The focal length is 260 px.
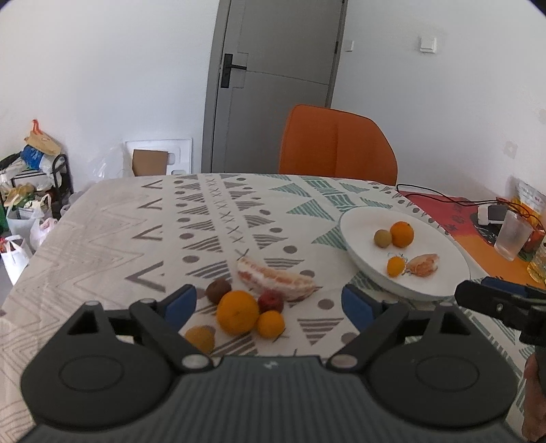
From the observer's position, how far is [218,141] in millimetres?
1620

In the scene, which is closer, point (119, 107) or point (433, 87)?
point (433, 87)

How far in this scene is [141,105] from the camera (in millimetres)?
1335

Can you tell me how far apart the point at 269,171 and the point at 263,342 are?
1700 millimetres

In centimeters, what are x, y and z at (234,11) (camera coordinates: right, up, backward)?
(-22.7, 136.6, -115.4)

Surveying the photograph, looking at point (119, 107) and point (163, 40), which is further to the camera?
point (119, 107)

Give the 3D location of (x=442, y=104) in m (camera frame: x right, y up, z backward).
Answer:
(0.749, 0.535, -0.817)

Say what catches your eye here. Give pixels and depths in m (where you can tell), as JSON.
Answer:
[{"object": "small brown fruit", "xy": [382, 237], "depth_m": 0.344}, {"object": "long pomelo segment", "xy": [276, 279], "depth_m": 0.249}, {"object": "yellow fruit", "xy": [200, 338], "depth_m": 0.176}, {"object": "white plate", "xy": [440, 286], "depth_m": 0.275}, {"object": "red fruit", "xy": [270, 302], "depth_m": 0.223}, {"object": "plastic cup", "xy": [513, 234]}]

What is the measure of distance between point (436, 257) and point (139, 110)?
5.572 ft

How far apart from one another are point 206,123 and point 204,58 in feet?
1.472

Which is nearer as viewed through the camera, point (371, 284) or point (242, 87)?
point (371, 284)

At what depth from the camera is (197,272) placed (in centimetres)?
26.0

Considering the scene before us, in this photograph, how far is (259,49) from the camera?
1.352 m

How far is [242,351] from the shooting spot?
0.193 m

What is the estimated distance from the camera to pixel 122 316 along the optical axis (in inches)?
3.24

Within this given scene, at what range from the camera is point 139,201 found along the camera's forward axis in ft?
1.242

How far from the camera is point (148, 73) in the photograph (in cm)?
124.0

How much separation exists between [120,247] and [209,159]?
1.495m
